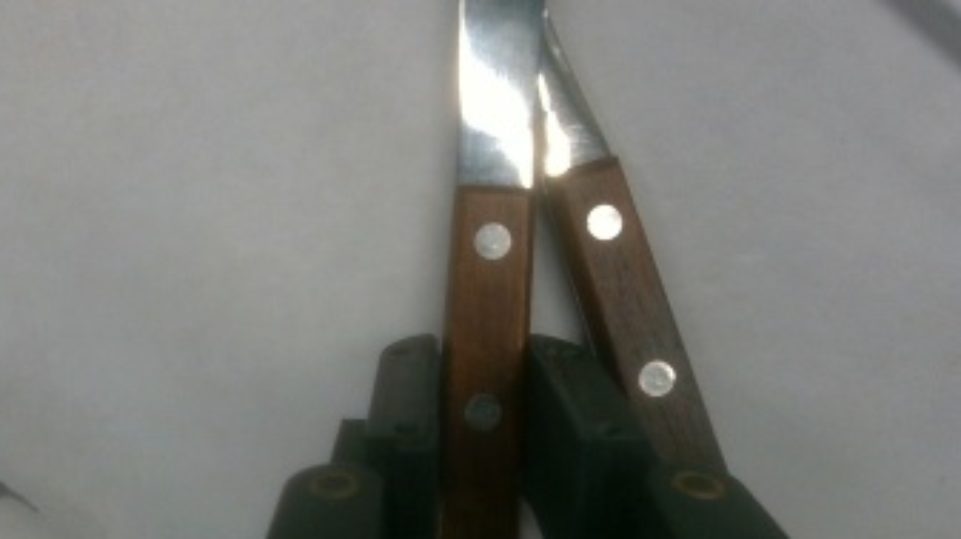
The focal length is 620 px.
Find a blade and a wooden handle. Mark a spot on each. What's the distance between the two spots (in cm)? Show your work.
Blade: at (497, 55), depth ≈ 9.1 cm
Wooden handle: at (611, 260), depth ≈ 8.7 cm
Offset in the image plane ≈ 3.4 cm
Depth offset = 9.1 − 8.7 = 0.4 cm
Straight-line distance = √(offset in the image plane² + depth offset²) = √(3.4² + 0.4²) = 3.4 cm
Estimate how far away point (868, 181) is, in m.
0.111
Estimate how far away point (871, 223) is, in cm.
11.1
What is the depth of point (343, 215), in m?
0.112
